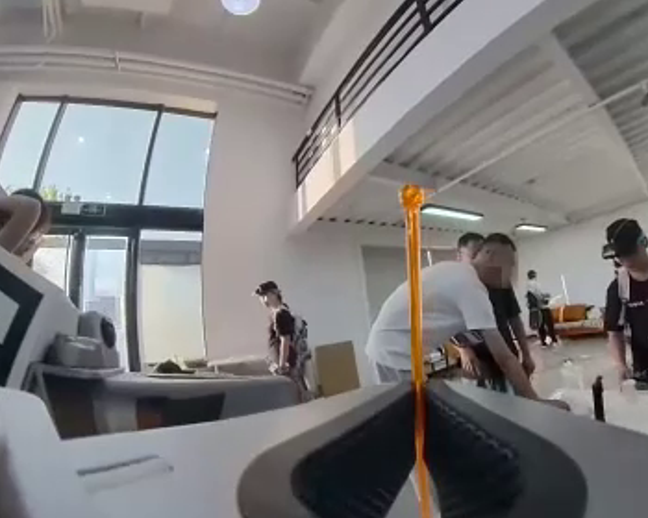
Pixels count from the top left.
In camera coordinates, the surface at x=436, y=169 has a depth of 113.7 inches.
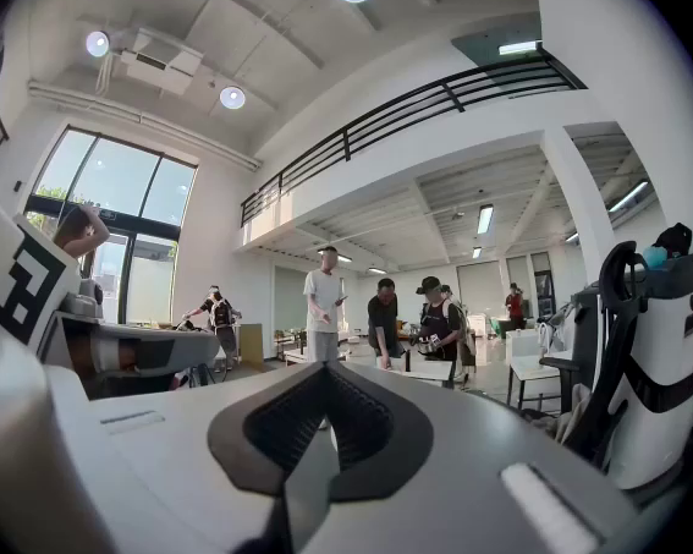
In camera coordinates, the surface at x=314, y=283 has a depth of 75.6 inches.
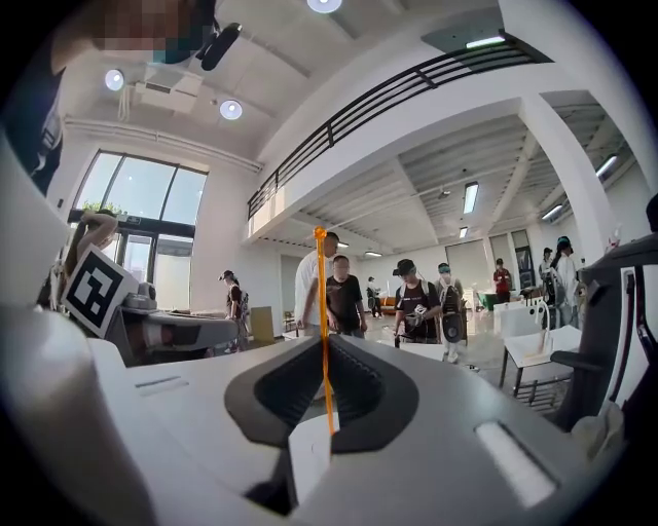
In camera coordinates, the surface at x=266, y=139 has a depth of 131.2 inches.
